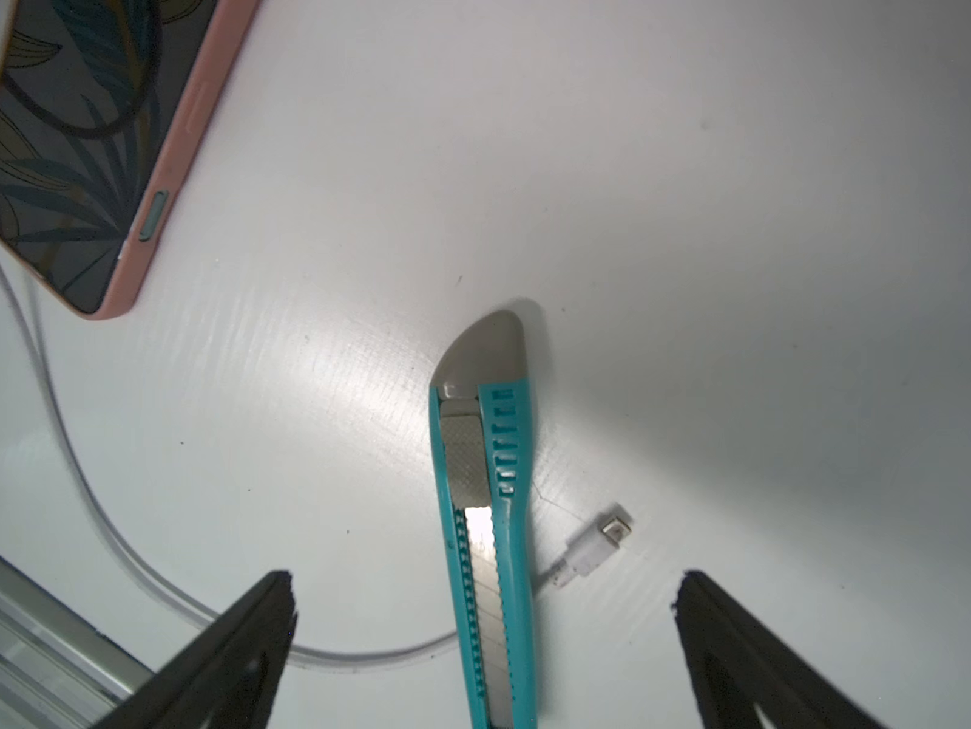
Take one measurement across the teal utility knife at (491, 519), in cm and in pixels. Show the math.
Actual size ≈ 2.9 cm
Edge pixels: (442, 521), (526, 519)
Size in pixels = √((526 - 442)² + (521 - 519)²) = 84 px
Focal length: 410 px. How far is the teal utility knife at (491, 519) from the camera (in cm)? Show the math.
Distance = focal length · actual size / size in pixels = 410 · 2.9 / 84 = 14.2 cm
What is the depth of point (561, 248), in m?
0.127
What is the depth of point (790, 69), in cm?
10.6
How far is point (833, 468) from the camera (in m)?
0.123
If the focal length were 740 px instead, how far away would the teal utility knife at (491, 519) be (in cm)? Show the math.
Distance = focal length · actual size / size in pixels = 740 · 2.9 / 84 = 25.5 cm
